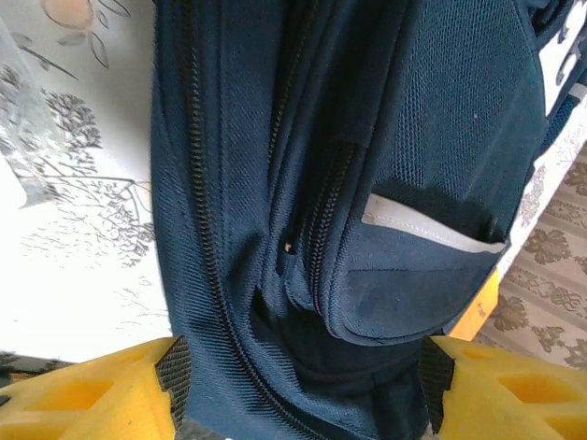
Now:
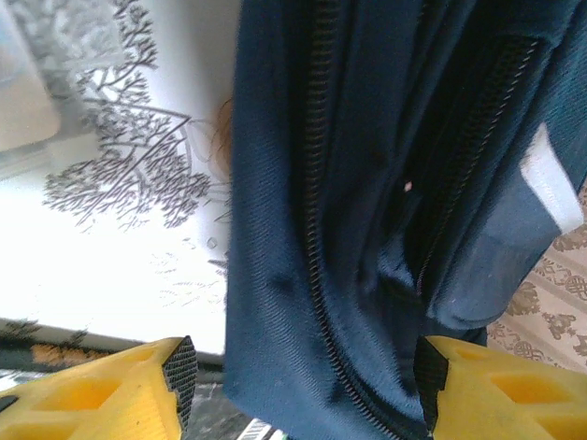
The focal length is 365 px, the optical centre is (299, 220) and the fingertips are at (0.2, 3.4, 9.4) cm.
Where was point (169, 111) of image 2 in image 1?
[116, 178]
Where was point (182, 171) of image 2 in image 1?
[132, 222]
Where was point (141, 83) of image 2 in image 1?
[90, 160]
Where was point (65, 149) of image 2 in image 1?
[32, 213]
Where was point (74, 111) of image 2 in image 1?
[36, 185]
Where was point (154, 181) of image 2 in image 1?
[109, 232]
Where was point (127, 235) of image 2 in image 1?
[89, 275]
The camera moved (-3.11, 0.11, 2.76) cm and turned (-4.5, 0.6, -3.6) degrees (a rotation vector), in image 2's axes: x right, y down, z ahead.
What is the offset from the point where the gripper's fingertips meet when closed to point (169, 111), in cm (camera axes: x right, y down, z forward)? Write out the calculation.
In image 1: (116, 178)
Lens distortion: small
Without the rotation = (116, 178) rotated by (4.5, -0.6, 3.6) degrees = (113, 137)
Disparity in x = 113 - 169 = -56 px
Pixels from centre = 113 - 299 = -186 px
Depth = (focal length · move right - pixels from centre · move ahead) / disparity = (365 · (-3.11) - (-186) · 2.76) / (-56) = (-1135.15 - (-513.36)) / (-56) = -621.79 / (-56) = 11.1 cm
Right of the camera = (x - centre x) · depth / focal length = (169 - 299) · 11.1 / 365 = -4.0 cm
Down from the camera = (y - centre y) · depth / focal length = (111 - 220) · 11.1 / 365 = -3.3 cm
Offset = (right, down, depth) - fingertips = (-4.0, -3.3, 11.1) - (0.2, 3.4, 9.4) = (-4.2, -6.7, 1.7) cm
Between the fingers? no
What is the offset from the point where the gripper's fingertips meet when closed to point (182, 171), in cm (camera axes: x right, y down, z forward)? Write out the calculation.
In image 1: (132, 222)
Lens distortion: small
Without the rotation = (132, 222) rotated by (4.5, -0.6, 3.6) degrees = (128, 183)
Disparity in x = 128 - 182 = -54 px
Pixels from centre = 128 - 299 = -171 px
Depth = (focal length · move right - pixels from centre · move ahead) / disparity = (365 · (-3.11) - (-171) · 2.76) / (-54) = (-1135.15 - (-471.96)) / (-54) = -663.19 / (-54) = 12.3 cm
Right of the camera = (x - centre x) · depth / focal length = (182 - 299) · 12.3 / 365 = -3.9 cm
Down from the camera = (y - centre y) · depth / focal length = (171 - 220) · 12.3 / 365 = -1.7 cm
Offset = (right, down, depth) - fingertips = (-3.9, -1.7, 12.3) - (0.2, 3.4, 9.4) = (-4.1, -5.1, 2.9) cm
Between the fingers? no
